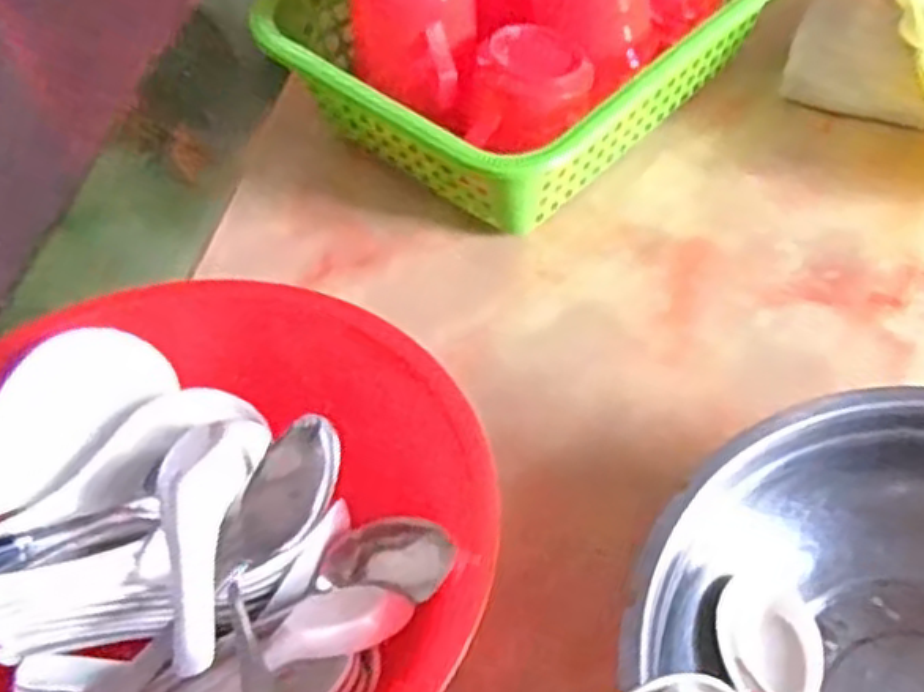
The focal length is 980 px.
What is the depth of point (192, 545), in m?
0.380
